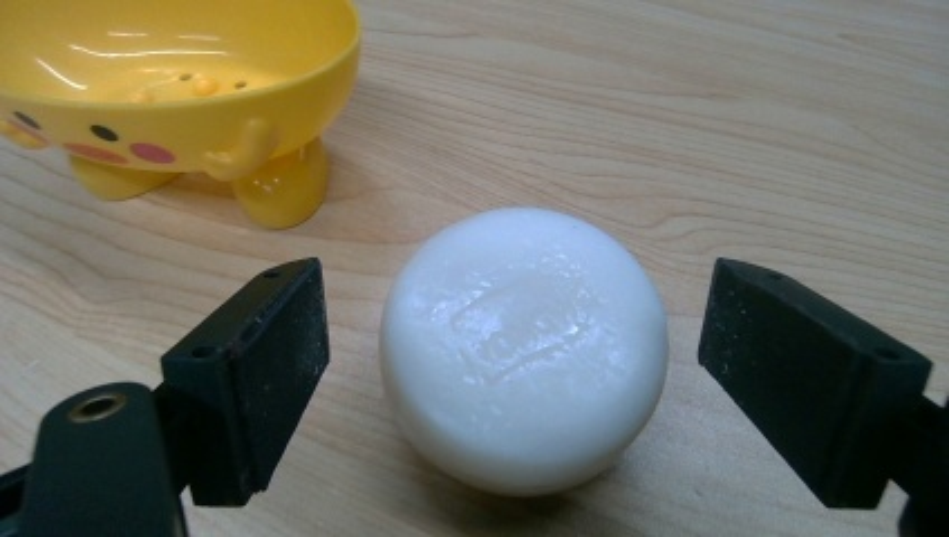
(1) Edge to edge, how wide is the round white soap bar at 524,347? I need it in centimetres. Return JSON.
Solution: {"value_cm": 6.0}
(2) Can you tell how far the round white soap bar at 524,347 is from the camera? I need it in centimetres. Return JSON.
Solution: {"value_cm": 10.0}
